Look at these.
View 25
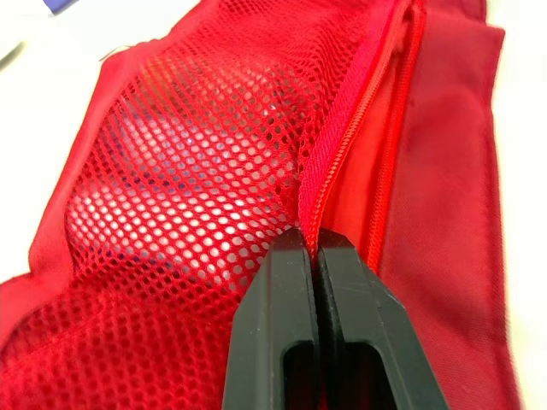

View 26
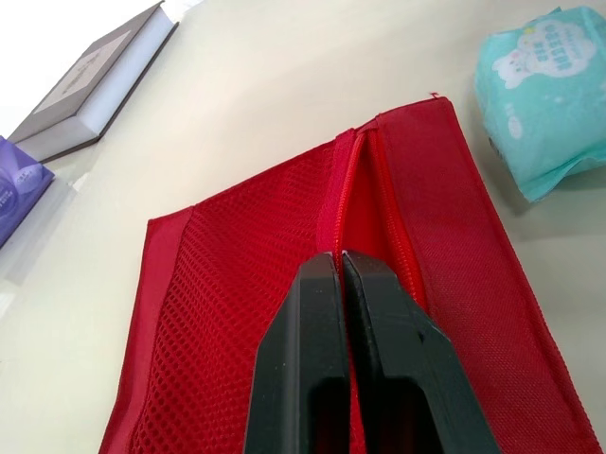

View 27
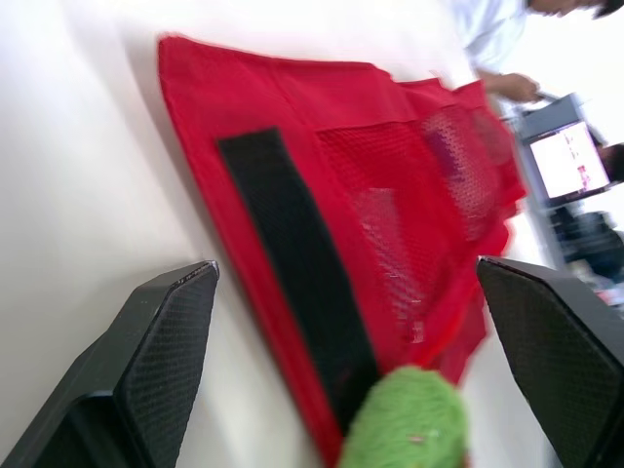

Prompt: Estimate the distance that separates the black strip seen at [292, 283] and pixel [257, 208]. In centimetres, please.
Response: 2.3

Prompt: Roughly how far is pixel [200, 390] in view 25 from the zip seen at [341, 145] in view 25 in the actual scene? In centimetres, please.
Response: 7.6

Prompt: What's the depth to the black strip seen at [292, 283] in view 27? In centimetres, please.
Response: 10.6

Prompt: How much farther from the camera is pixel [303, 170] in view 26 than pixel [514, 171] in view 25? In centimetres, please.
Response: 6.7

